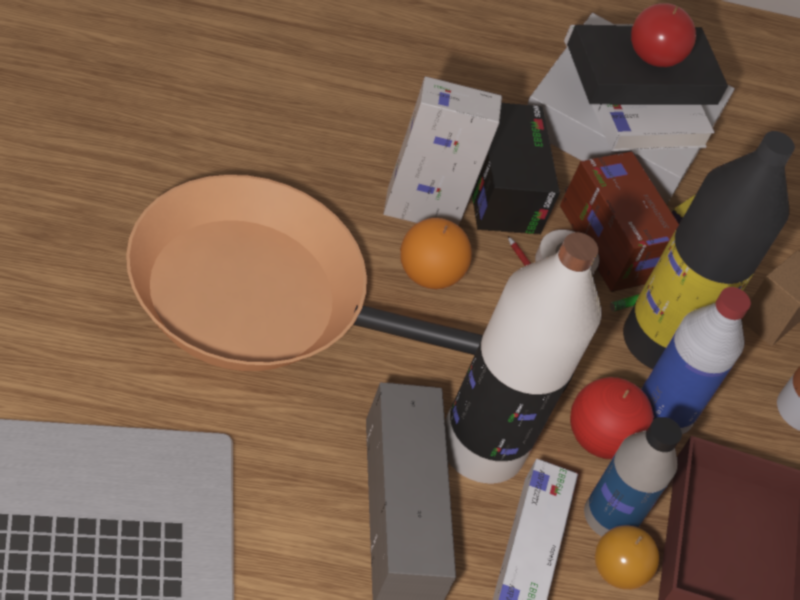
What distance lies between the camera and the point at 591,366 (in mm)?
1683

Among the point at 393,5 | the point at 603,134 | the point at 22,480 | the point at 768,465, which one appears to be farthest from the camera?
the point at 393,5

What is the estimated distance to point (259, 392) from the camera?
5.147 ft

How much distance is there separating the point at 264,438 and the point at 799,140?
82.5 cm

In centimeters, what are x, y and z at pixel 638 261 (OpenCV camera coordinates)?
(25.4, -4.1, 172.1)

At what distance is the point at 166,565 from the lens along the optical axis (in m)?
1.419

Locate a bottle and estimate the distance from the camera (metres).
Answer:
(634, 477), 1.477 metres

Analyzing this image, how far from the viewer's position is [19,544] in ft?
4.591

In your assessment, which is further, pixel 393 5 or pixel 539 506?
pixel 393 5

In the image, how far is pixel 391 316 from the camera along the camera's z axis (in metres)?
1.598

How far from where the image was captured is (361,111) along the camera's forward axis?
183.5cm

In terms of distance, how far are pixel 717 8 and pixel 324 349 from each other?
2.649 feet

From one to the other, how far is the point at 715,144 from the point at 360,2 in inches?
18.09

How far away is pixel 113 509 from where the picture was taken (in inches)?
56.76

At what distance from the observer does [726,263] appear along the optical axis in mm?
1559

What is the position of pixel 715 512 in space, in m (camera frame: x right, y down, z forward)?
(0.313, 0.211, 1.601)

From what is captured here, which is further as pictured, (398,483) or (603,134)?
(603,134)

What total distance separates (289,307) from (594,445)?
0.336 meters
